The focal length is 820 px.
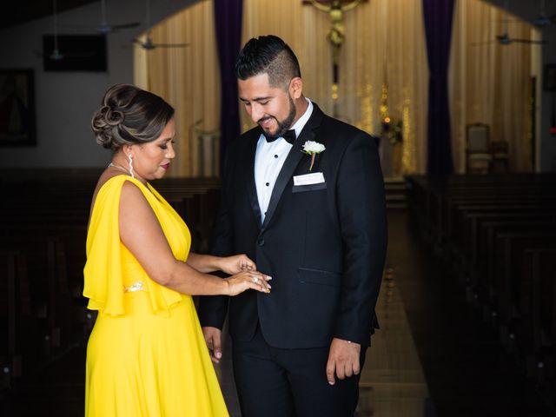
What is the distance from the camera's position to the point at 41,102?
1691cm

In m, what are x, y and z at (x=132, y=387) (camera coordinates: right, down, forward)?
(-0.43, 0.53, 2.46)

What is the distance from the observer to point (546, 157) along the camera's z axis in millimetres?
16609

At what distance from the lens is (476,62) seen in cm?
1822

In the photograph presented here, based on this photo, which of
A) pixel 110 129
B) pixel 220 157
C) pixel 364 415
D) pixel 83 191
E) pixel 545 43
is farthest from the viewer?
pixel 220 157

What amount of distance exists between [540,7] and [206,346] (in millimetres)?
15267

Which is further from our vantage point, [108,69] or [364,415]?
[108,69]

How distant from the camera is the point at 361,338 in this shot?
240 cm

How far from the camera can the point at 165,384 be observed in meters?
2.52

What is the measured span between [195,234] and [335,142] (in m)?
7.10

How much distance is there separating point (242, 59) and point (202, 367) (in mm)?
969

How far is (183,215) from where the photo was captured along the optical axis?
8.47 m

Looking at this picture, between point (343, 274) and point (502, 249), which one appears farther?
point (502, 249)

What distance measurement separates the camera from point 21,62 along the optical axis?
1662cm

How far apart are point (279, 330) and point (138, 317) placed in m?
0.43

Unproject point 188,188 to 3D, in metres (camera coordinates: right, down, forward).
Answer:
(-1.29, -0.30, 11.91)

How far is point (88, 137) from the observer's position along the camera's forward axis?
1709 centimetres

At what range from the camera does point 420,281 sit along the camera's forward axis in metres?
7.99

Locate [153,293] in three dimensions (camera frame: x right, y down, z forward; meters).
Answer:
(-0.38, 0.26, 2.48)

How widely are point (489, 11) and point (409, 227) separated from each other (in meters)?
7.39

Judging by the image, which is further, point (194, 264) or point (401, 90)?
point (401, 90)

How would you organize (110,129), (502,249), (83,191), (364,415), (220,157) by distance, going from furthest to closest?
1. (220,157)
2. (83,191)
3. (502,249)
4. (364,415)
5. (110,129)

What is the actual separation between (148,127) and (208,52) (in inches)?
642
